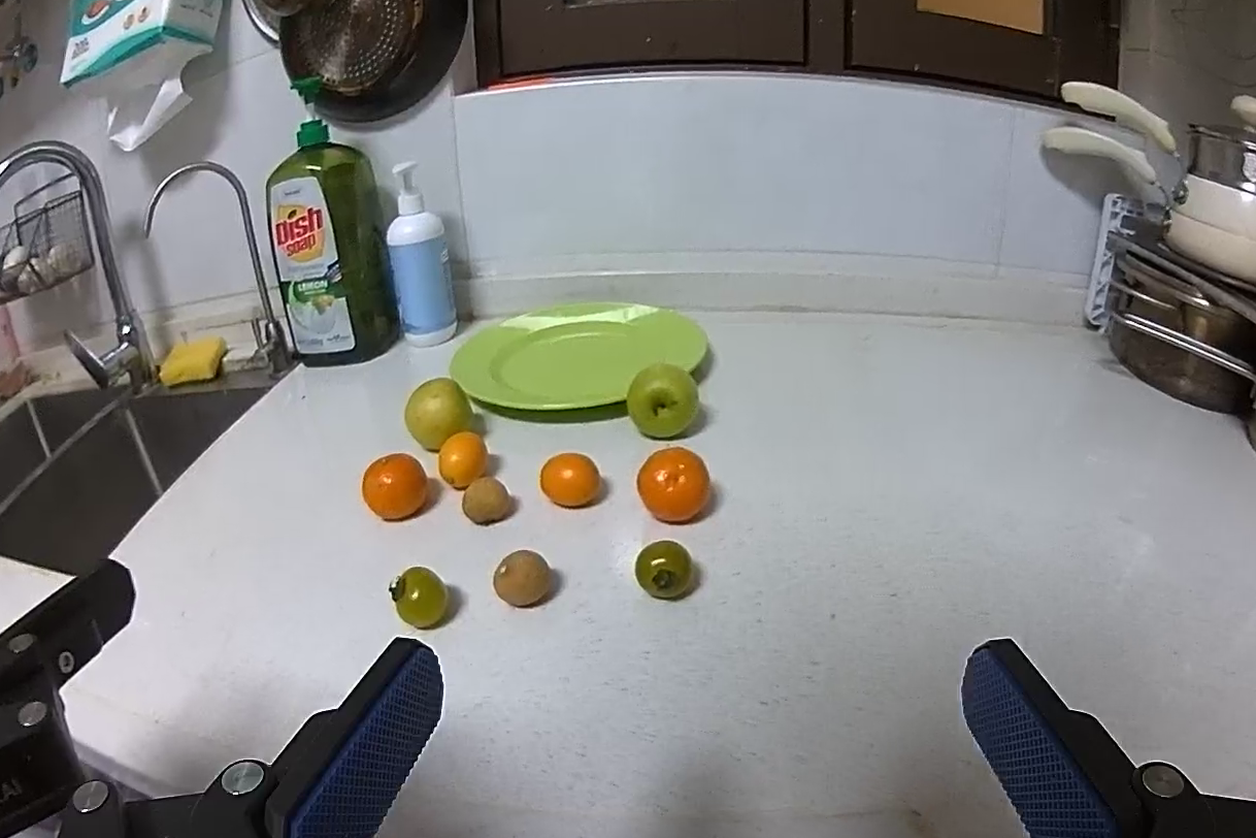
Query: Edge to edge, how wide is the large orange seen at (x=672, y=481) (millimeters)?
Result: 40
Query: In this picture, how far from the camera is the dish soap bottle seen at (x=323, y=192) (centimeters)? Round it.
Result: 48
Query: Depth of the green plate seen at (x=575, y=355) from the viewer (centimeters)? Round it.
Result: 56
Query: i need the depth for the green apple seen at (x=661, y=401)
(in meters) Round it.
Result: 0.42
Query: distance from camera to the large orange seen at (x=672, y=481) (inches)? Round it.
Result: 14
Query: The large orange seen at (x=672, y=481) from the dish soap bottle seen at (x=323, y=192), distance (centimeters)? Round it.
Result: 44
